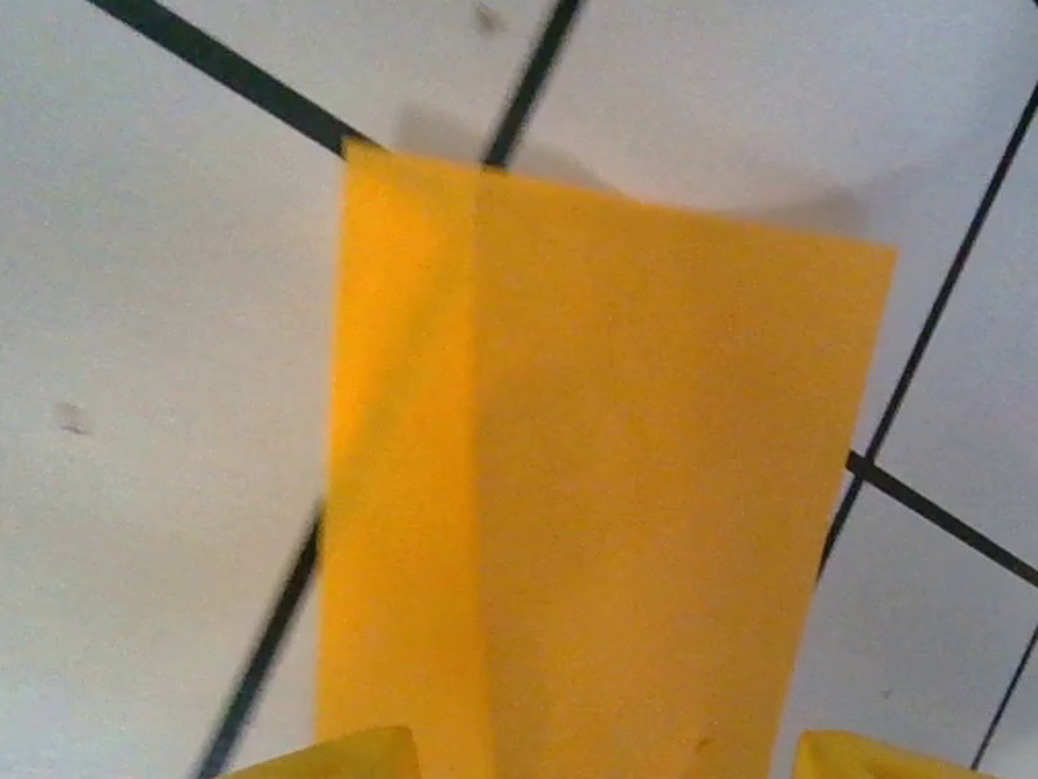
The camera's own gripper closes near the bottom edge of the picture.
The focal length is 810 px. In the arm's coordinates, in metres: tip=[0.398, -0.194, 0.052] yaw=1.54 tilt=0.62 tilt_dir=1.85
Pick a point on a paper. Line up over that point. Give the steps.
Paper: at (595, 529)
Where the gripper would land: (466, 641)
Gap right in the picture ≈ 0.024 m
Gap up in the picture ≈ 0.014 m
Picture right, in the arm's axes = (cos(yaw), sin(yaw)) = (cos(1.54), sin(1.54)) = (0.031, 1.000)
Picture up, in the arm's axes = (-sin(yaw), cos(yaw)) = (-1.000, 0.031)
Move = gap right × picture right + gap up × picture up = 0.024 × (0.031, 1.000) + 0.014 × (-1.000, 0.031) = (-0.013, 0.024) m
New position = tip + move = (0.398, -0.194) + (-0.013, 0.024) = (0.385, -0.170) m
Length of the move = √((-0.013)² + 0.024²) = 0.027 m
Lined up before the move (within 0.02 m)? 0.027 ≥ 0.02, so no
